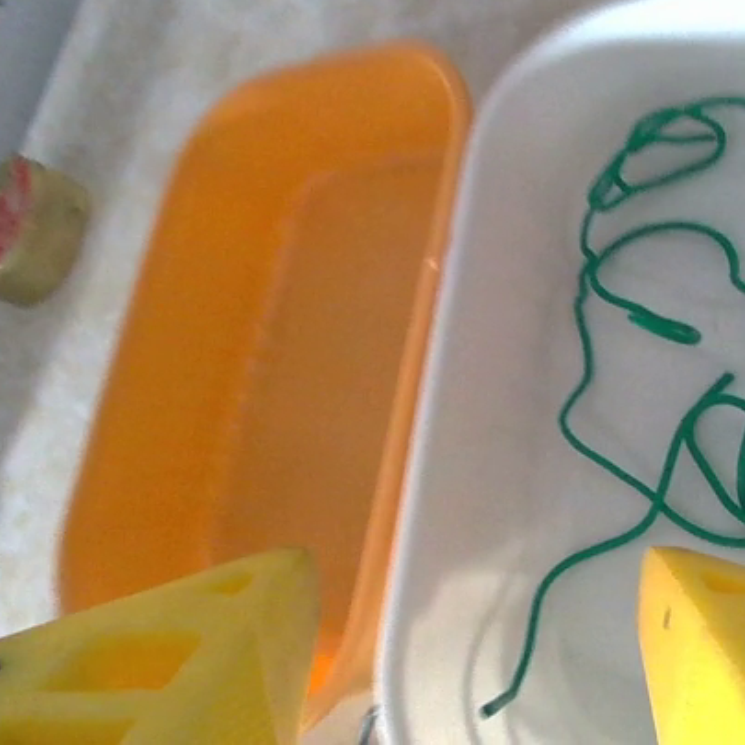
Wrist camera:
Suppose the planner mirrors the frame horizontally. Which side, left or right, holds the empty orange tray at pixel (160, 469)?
right

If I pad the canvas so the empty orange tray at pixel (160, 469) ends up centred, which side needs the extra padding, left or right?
left

